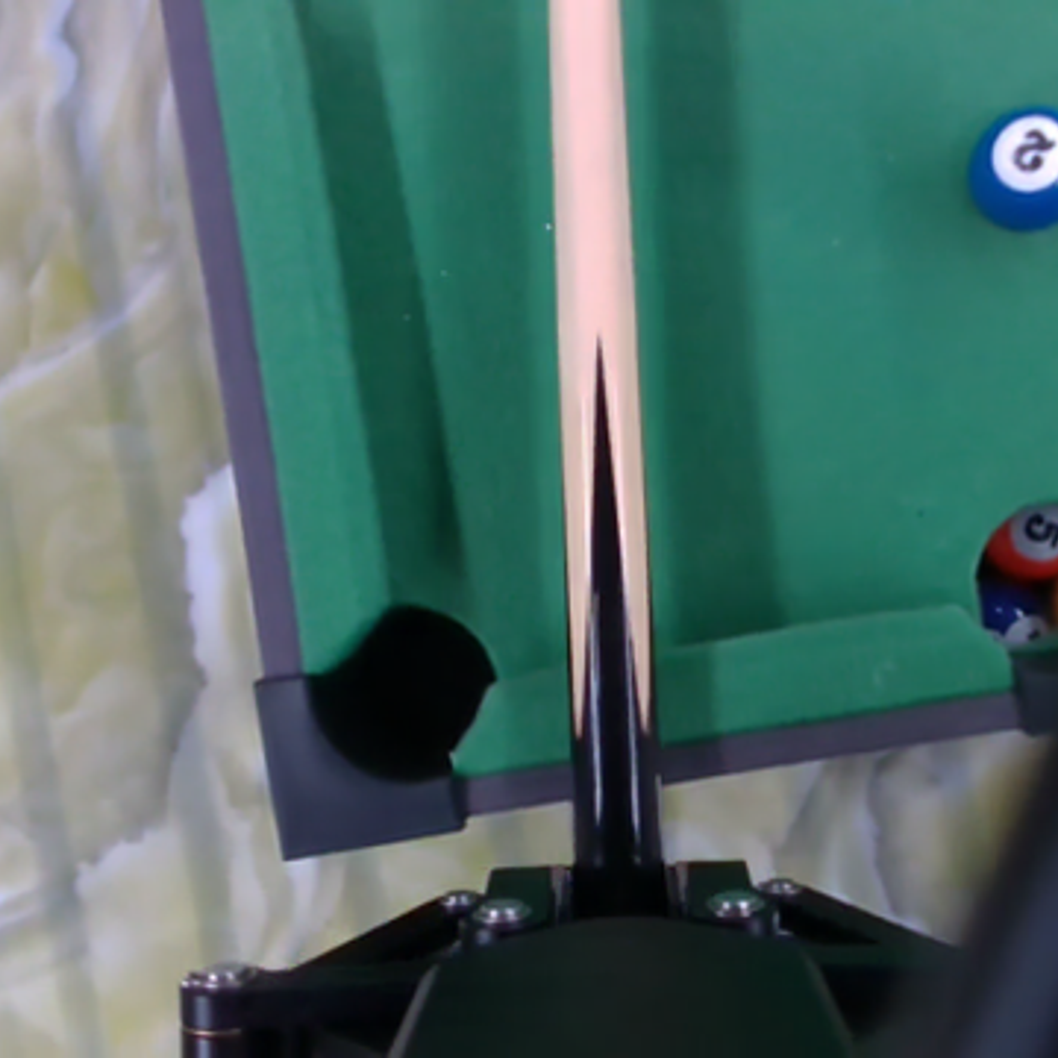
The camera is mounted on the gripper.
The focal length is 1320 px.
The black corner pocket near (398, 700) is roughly 0.039 m across.
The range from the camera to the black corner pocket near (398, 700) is 0.289 m.
